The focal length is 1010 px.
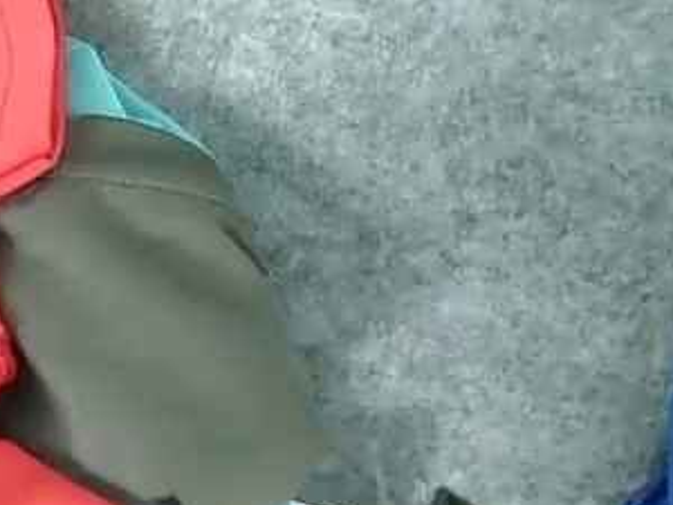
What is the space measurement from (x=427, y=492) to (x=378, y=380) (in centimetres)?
3.1

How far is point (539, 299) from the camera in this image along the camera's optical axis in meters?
0.26

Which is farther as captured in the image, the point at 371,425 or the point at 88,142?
the point at 371,425

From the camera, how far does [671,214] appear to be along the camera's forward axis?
0.850 feet

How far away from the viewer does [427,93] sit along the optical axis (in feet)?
0.84

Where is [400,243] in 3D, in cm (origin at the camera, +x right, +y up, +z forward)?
(1.6, 0.2, 25.3)

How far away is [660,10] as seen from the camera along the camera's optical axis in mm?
261

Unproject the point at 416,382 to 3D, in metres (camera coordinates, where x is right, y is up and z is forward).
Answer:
(0.020, -0.032, 0.252)

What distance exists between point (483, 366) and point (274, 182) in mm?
69

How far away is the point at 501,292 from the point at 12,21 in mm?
130

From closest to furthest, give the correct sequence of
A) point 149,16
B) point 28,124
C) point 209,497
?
1. point 209,497
2. point 28,124
3. point 149,16

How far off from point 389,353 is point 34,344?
99mm

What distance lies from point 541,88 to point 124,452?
0.14 meters

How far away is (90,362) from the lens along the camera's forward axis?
0.18m

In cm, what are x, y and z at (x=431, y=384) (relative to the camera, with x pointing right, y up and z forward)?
(2.4, -3.3, 25.3)

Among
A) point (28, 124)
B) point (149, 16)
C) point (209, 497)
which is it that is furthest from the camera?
point (149, 16)

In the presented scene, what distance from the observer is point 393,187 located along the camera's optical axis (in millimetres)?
253

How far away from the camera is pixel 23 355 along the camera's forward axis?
181mm

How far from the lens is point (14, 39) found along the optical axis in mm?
215

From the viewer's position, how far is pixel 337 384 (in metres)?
0.25

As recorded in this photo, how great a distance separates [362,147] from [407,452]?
76mm

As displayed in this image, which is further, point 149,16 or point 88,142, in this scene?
point 149,16
